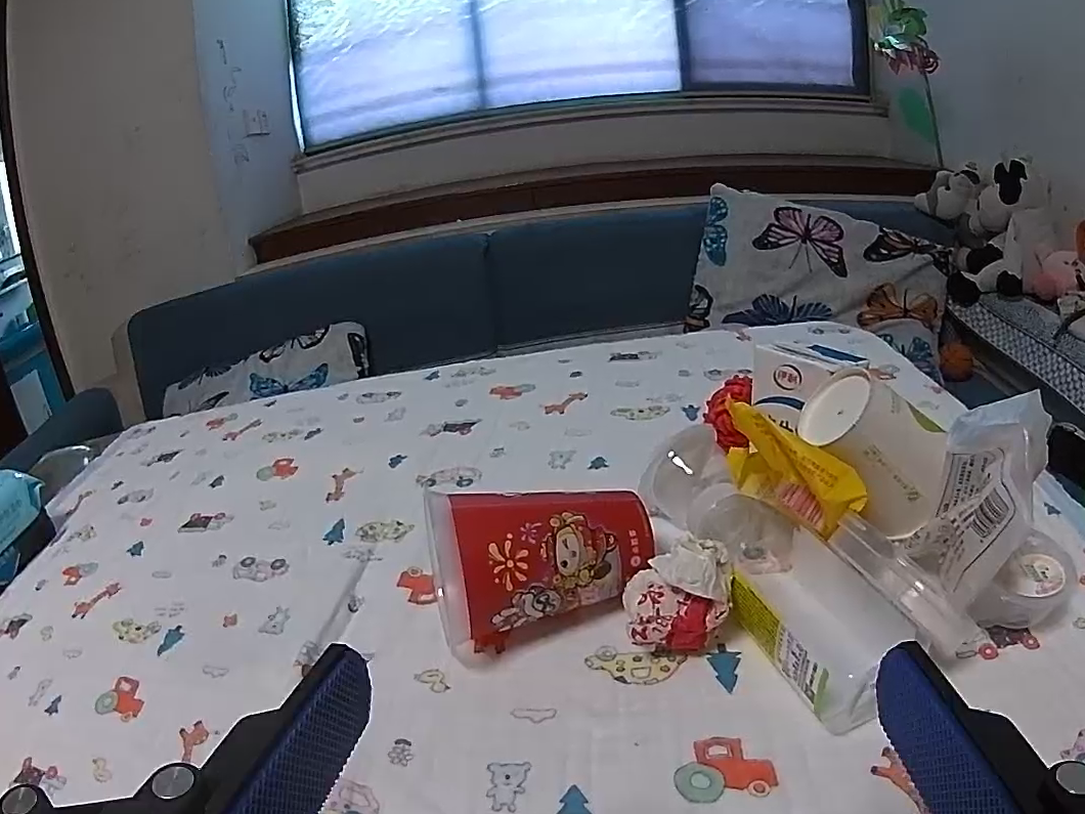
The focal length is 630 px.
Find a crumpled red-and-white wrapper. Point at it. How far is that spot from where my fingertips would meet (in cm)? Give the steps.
Where the fingertips would meet: pixel (617, 637), depth: about 13.1 cm
Crumpled red-and-white wrapper: pixel (675, 607), depth: about 29.4 cm
Forward = object depth - fingertip depth = 29.4 - 13.1 = 16.3 cm
Right of the fingertips: about 2.7 cm
Down from the fingertips: about 2.9 cm
Total distance = sqrt(forward^2 + right^2 + down^2) = sqrt(16.3^2 + 2.7^2 + 2.9^2) = 16.8 cm
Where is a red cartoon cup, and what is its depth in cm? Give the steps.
Position in the image: (544, 569)
Opposite edges: (434, 578), (655, 551)
Size in pixels = sqrt((655 - 434)^2 + (578 - 551)^2) = 223 px
Actual size: about 11.4 cm
Depth = focal length * actual size / size in pixels = 630 * 11.4 / 223 = 32.2 cm
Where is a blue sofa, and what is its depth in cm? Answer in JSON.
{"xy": [468, 297], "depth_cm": 136.4}
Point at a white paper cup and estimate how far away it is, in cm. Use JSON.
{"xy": [871, 442], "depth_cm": 29.5}
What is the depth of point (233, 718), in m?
0.28
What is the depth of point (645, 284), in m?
1.36
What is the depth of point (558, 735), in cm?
27.6
